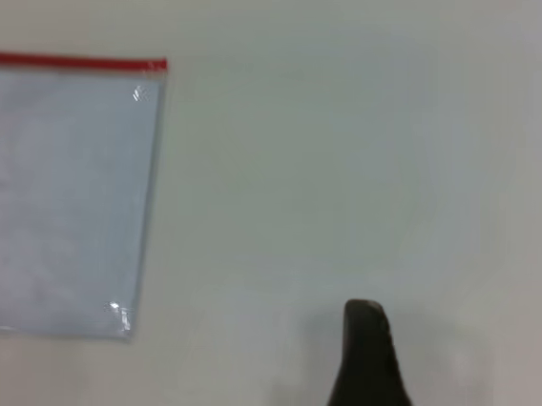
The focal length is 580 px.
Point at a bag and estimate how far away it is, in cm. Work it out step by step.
Pixel: (57, 196)
Opposite edges: (54, 334), (67, 56)
Apparent span = √((67 - 54)² + (334 - 56)²) = 278 px
Real span ≈ 23.2 cm
Distance = focal length × real span / apparent span = 580 × 23.2 / 278 = 48.4 cm
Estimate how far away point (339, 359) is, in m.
0.44
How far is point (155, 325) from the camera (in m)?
0.44
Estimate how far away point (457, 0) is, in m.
0.53
